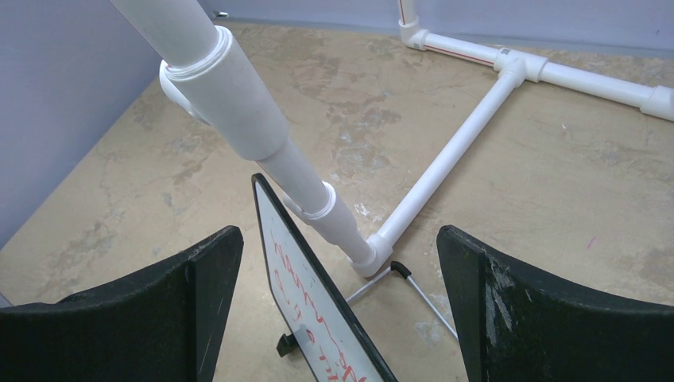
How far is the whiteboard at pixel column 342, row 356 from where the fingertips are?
The whiteboard at pixel column 342, row 356 is located 11.5 cm from the end effector's fingertips.
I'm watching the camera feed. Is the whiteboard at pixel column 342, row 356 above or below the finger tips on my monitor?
In the camera image, the whiteboard at pixel column 342, row 356 is below the finger tips.
